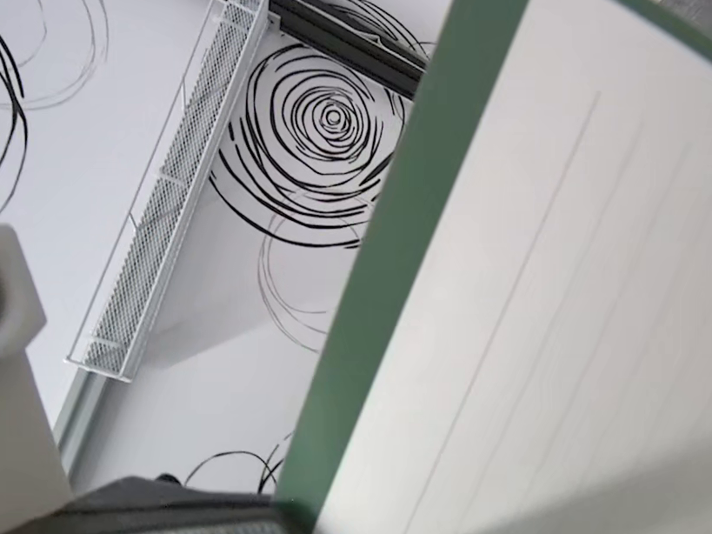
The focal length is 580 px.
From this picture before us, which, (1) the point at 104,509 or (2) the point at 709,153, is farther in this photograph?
(1) the point at 104,509

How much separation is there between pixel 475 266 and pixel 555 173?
2.1cm

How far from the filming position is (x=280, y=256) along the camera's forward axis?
77.4cm

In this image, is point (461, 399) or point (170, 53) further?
point (170, 53)

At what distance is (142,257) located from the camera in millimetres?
671

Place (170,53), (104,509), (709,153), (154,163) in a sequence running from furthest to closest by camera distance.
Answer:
(170,53) > (154,163) > (104,509) > (709,153)

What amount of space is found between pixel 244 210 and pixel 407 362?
2.262ft

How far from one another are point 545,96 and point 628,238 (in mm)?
28

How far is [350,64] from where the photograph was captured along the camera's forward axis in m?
0.840

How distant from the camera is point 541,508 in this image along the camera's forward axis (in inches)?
4.05

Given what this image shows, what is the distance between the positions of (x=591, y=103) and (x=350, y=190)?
71.5 cm

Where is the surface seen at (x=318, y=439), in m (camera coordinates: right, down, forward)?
(-0.006, 0.030, 0.109)

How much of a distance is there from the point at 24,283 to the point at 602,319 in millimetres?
149

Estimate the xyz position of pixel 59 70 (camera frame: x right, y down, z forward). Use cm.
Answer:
(-32.3, -20.0, 76.7)

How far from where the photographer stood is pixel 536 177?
0.331 feet

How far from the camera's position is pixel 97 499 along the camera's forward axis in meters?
0.143

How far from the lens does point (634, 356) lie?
0.100 meters

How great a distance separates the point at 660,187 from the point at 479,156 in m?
0.033

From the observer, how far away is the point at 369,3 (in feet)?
2.657

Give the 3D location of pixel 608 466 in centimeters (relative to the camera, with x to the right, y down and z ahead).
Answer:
(4.8, 3.6, 10.2)

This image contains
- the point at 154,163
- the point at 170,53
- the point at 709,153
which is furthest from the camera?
the point at 170,53

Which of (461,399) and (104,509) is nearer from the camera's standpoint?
(461,399)

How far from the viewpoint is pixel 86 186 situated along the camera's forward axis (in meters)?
0.744
